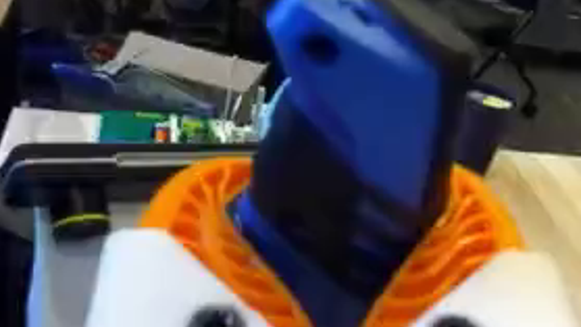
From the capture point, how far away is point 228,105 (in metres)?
1.081

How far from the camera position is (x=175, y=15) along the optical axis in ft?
10.089

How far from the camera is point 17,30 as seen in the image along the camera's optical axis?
1.469 metres

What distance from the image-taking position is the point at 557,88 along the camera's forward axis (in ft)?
12.716

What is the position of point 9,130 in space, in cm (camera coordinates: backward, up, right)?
(-86.2, 3.8, -31.2)

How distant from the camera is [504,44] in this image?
3.699m

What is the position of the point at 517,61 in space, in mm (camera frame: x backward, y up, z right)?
(-3955, 541, 1201)

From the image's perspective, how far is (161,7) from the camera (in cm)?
311.0

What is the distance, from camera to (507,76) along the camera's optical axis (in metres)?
3.901

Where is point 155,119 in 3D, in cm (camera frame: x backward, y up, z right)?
(-92.9, 5.4, -16.3)

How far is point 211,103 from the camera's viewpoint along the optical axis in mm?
1084

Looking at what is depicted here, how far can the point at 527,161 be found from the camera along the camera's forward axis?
102.8 cm
